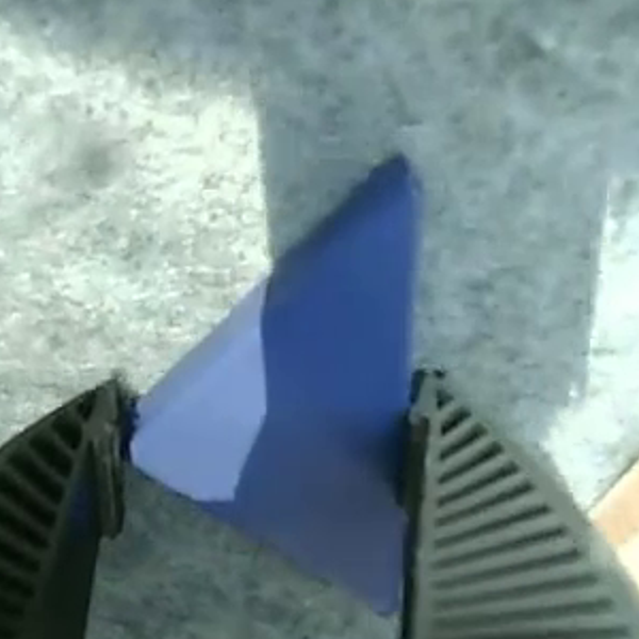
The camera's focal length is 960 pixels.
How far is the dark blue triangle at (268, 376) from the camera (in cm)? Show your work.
Physical size ≈ 2.8 cm
Endpoints: (169, 371), (409, 385)
Size in pixels = √((409 − 169)² + (385 − 371)²) = 240 px
Depth = focal length × physical size ÷ size in pixels = 960 × 2.8 ÷ 240 = 11.2 cm
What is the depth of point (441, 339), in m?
0.114
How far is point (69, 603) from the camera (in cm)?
10.0
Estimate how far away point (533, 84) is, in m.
0.098
